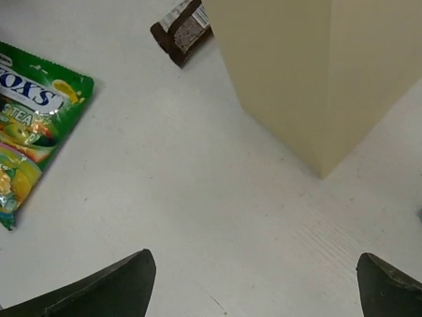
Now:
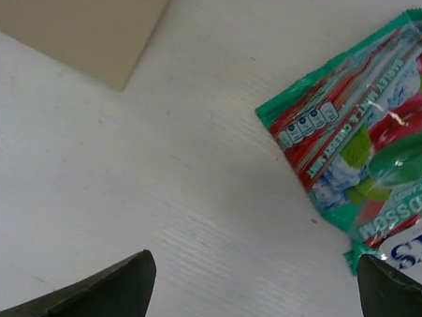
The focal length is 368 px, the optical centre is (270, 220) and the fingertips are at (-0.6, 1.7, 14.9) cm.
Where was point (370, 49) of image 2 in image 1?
out of view
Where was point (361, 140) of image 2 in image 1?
out of view
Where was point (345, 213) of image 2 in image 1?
out of view
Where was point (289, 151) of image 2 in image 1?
out of view
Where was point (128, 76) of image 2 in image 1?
[330, 170]
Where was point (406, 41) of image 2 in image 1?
out of view
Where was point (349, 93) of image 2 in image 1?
out of view
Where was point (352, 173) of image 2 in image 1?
out of view
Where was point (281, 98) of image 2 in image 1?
out of view
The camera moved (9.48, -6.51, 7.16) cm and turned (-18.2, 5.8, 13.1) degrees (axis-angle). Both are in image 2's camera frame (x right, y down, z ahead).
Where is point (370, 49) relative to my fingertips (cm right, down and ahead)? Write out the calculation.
Match in image 1: out of view, so can't triangulate
Depth by eye ≈ 22.8 cm
Right of the camera = (x − centre x) × depth / focal length = (370 − 270) × 22.8 / 368 = 6.2 cm
Down from the camera = (y − centre y) × depth / focal length = (49 − 220) × 22.8 / 368 = -10.6 cm
From the fingertips = (right, down, depth) − fingertips = (6.2, -10.6, 22.8) − (-0.6, 1.7, 14.9) = (6.8, -12.3, 7.9) cm
Between the fingers? no
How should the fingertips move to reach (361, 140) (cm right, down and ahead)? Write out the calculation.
Match in image 1: out of view, so can't triangulate
Depth by eye ≈ 23.0 cm
Right of the camera = (x − centre x) × depth / focal length = (361 − 270) × 23.0 / 368 = 5.7 cm
Down from the camera = (y − centre y) × depth / focal length = (140 − 220) × 23.0 / 368 = -5.0 cm
From the fingertips = (right, down, depth) − fingertips = (5.7, -5.0, 23.0) − (-0.6, 1.7, 14.9) = (6.3, -6.7, 8.1) cm
Between the fingers? no
